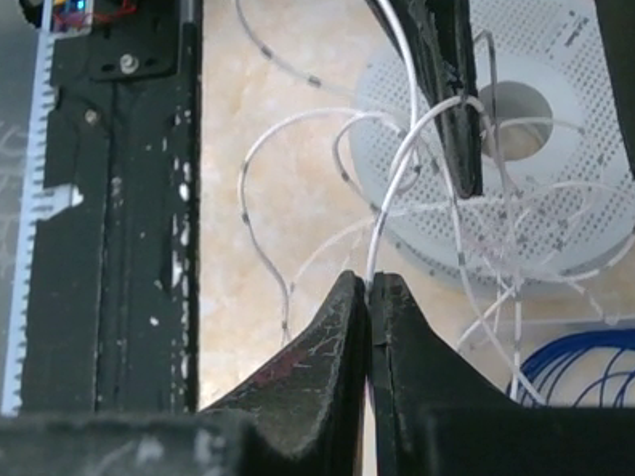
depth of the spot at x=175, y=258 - 51 centimetres
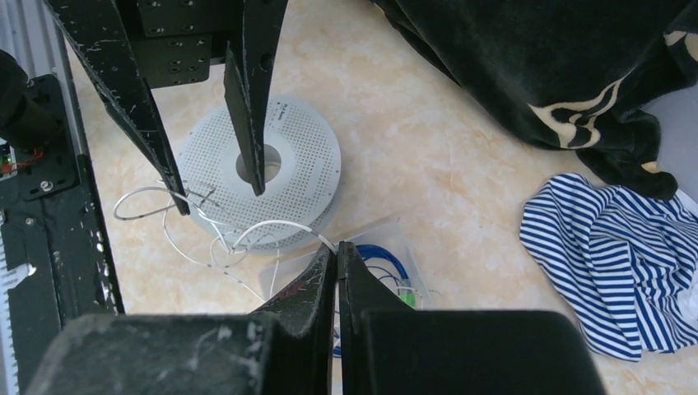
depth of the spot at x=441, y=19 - 45 centimetres
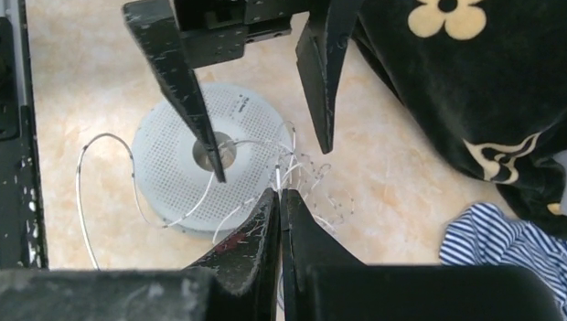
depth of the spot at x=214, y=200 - 48 centimetres
